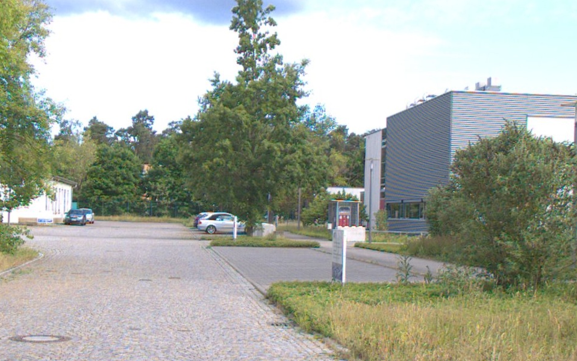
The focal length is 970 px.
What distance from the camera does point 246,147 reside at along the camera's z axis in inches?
2142

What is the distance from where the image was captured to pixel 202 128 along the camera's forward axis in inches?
2197

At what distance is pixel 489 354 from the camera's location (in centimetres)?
922

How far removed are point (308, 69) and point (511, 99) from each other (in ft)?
40.9

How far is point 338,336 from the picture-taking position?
1284 cm

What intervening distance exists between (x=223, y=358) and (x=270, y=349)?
1127 mm

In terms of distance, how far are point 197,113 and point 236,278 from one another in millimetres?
30733

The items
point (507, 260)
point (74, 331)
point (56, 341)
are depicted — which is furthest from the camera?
point (507, 260)

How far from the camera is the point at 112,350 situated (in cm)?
1110

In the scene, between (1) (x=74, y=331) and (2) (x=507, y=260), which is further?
(2) (x=507, y=260)

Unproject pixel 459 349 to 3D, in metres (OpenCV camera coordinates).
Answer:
(1.59, 1.50, 9.22)

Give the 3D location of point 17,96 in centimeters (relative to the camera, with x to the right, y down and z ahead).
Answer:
(-769, -229, 2714)

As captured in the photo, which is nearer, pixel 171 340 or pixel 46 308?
pixel 171 340

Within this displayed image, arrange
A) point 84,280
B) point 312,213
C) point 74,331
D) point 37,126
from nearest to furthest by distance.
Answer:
point 74,331
point 84,280
point 37,126
point 312,213

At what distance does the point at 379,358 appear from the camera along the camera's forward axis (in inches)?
410

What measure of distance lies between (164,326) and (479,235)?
7348 millimetres

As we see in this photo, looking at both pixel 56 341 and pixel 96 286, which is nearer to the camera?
pixel 56 341

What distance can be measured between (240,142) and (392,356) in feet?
152

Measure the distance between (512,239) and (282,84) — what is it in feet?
126

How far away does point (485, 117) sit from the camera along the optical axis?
196ft

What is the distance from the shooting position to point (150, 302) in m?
17.7

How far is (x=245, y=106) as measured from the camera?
181 feet

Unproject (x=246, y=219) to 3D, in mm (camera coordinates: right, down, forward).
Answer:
(-2470, 2145, 56667)
